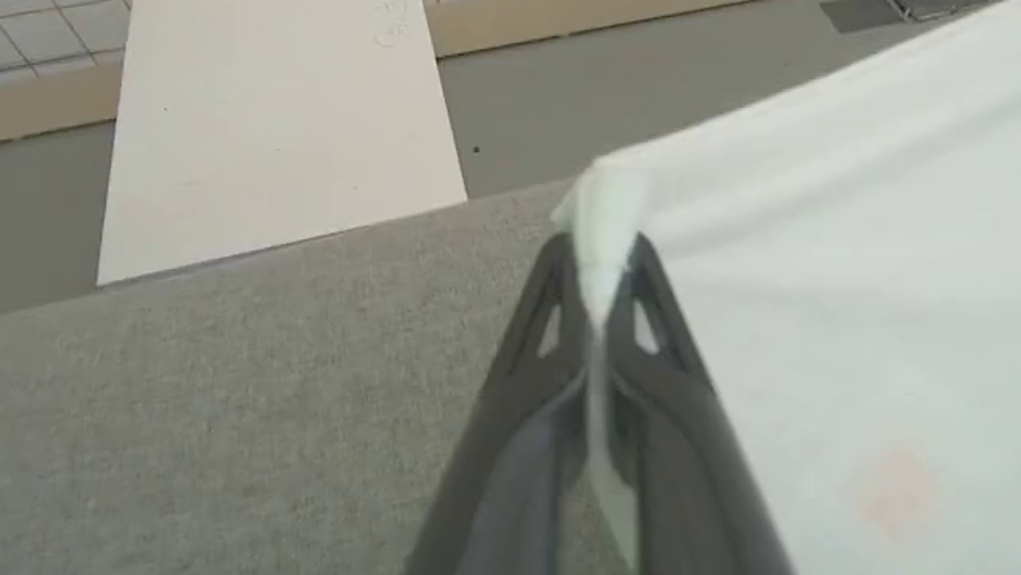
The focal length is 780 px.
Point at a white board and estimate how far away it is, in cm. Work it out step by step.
Position in the image: (279, 122)
Opposite edges: (116, 134), (435, 63)
Size in pixels = sqrt((435 - 116)**2 + (134 - 63)**2) = 327 px
True size ~ 22.6 cm
Depth = focal length * true size / size in pixels = 780 * 22.6 / 327 = 53.9 cm
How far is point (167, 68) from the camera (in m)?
0.572
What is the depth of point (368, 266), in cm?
20.8
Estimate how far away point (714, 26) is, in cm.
80.8
